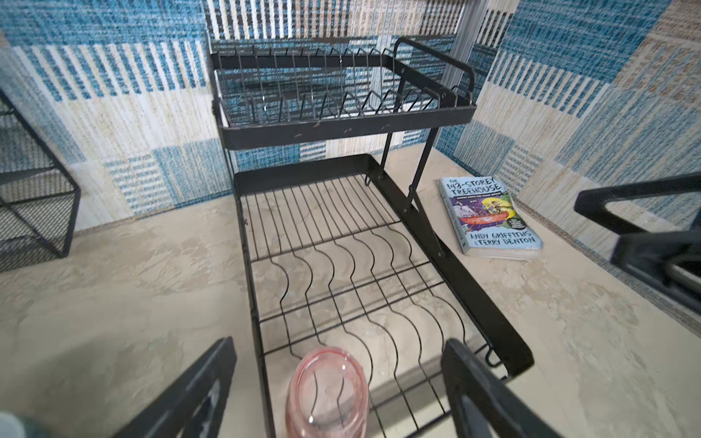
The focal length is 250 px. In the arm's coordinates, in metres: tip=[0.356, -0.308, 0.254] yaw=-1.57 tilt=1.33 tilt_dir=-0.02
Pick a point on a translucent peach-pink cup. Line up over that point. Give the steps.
Translucent peach-pink cup: pixel (326, 394)
Spot straight below the gripper: (323, 426)
Gap right in the picture ≈ 0.002 m
Gap up in the picture ≈ 0.018 m
Picture right, in the arm's axes = (cos(yaw), sin(yaw)) = (cos(-1.57), sin(-1.57)) = (0.001, -1.000)
Picture up, in the arm's axes = (-sin(yaw), cos(yaw)) = (1.000, 0.001)
Move = gap right · picture right + gap up · picture up = 0.002 · (0.001, -1.000) + 0.018 · (1.000, 0.001) = (0.018, -0.002) m
Goal = tip + move = (0.356, -0.308) + (0.018, -0.002) = (0.374, -0.310) m
Distance to move = √(0.018² + (-0.002)²) = 0.018 m
Already lined up (within 0.02 m)? 0.018 < 0.02, so yes
